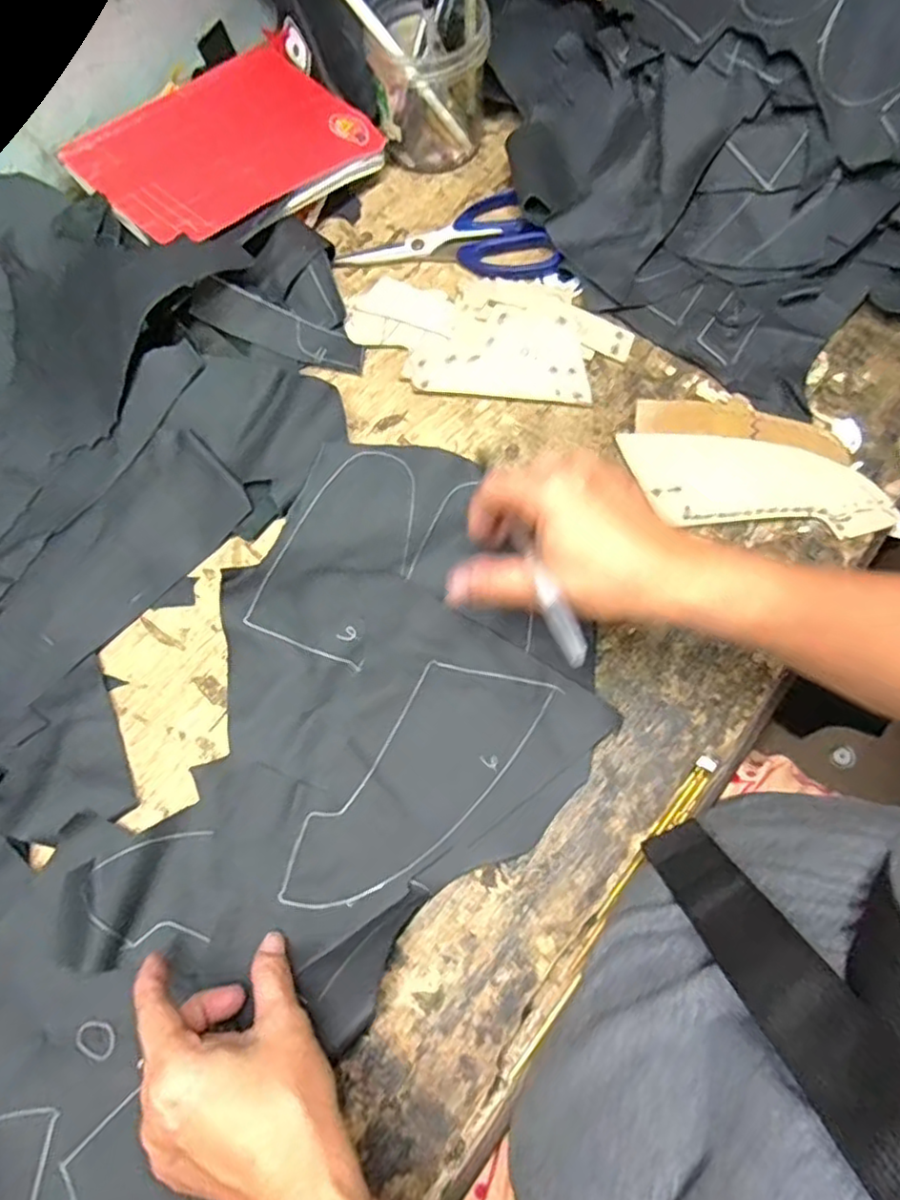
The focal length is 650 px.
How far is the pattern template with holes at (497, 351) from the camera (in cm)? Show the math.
Edges: (402, 370), (591, 387)
Real size ≈ 13.8 cm
Size in the image = √((591 - 402)² + (387 - 370)²) = 190 px
Depth = focal length · real size / size in the image = 650 · 13.8 / 190 = 47.2 cm
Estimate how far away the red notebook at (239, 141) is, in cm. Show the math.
Edges: (57, 157), (383, 137)
Real size ≈ 24.6 cm
Size in the image = √((383 - 57)² + (157 - 137)²) = 327 px
Depth = focal length · real size / size in the image = 650 · 24.6 / 327 = 48.9 cm
